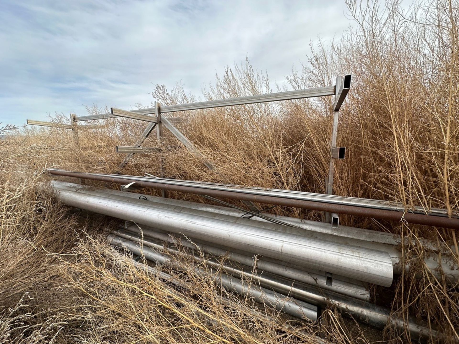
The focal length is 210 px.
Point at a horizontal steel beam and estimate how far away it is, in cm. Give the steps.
Pixel: (228, 102)
Opposite edges: (77, 120), (334, 91)
Span in the image = sqrt((334 - 77)^2 + (120 - 91)^2) = 259 px
Actual span: about 361.0 cm
Depth = focal length * actual span / span in the image = 210 * 361.0 / 259 = 292.7 cm
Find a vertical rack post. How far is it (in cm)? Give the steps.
Pixel: (333, 148)
Opposite edges: (332, 225), (342, 77)
Span in the image = sqrt((342 - 332)^2 + (225 - 77)^2) = 148 px
Actual span: about 163.6 cm
Depth = focal length * actual span / span in the image = 210 * 163.6 / 148 = 232.1 cm
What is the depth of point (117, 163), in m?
4.609
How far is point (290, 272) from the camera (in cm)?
244.5
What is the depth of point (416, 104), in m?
2.401
